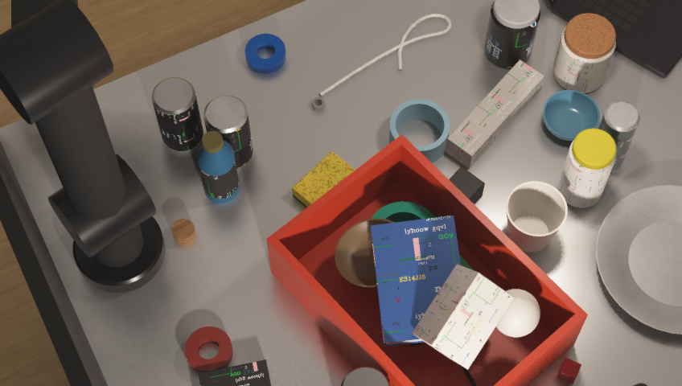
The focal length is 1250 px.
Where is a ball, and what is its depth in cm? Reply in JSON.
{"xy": [519, 314], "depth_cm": 169.3}
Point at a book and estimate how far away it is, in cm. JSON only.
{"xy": [411, 271], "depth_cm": 176.0}
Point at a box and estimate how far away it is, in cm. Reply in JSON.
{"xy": [463, 315], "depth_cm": 164.6}
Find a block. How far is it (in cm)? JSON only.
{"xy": [569, 371], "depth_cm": 177.7}
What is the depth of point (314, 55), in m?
2.053
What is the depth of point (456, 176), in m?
1.898
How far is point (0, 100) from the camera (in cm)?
277.9
